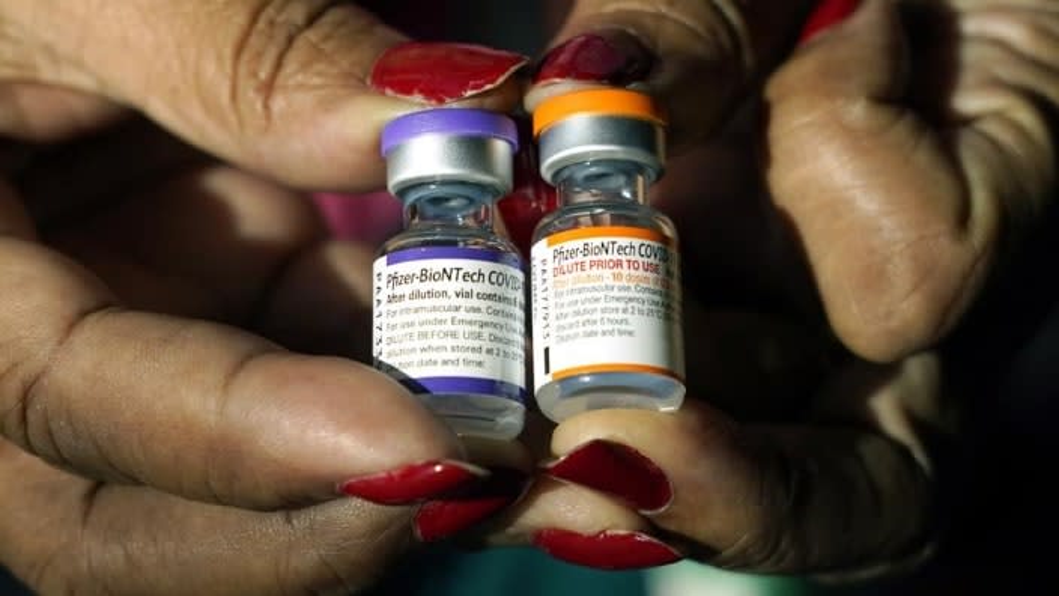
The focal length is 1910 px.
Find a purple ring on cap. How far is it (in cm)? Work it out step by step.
Position in the image: (450, 127)
Edge pixels: (382, 128), (515, 125)
Span in the image = √((515 − 382)² + (128 − 125)²) = 133 px
True span ≈ 1.5 cm
Depth = focal length × true span ÷ span in the image = 1910 × 1.5 ÷ 133 = 21.5 cm
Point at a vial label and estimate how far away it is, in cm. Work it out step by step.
Position in the image: (605, 303)
Edge pixels: (533, 342), (679, 267)
Span in the image = √((679 − 533)² + (342 − 267)²) = 164 px
True span ≈ 1.8 cm
Depth = focal length × true span ÷ span in the image = 1910 × 1.8 ÷ 164 = 21.0 cm
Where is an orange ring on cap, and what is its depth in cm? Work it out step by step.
Position in the image: (596, 107)
Edge pixels: (534, 110), (656, 104)
Span in the image = √((656 − 534)² + (110 − 104)²) = 122 px
True span ≈ 1.4 cm
Depth = focal length × true span ÷ span in the image = 1910 × 1.4 ÷ 122 = 21.9 cm
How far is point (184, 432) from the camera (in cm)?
20.9
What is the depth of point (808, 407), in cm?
27.7
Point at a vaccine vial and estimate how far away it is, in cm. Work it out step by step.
Position in the image: (605, 261)
Edge pixels: (599, 89), (608, 405)
Span in the image = √((608 − 599)² + (405 − 89)²) = 316 px
True span ≈ 3.5 cm
Depth = focal length × true span ÷ span in the image = 1910 × 3.5 ÷ 316 = 21.2 cm
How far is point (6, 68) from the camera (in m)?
0.263
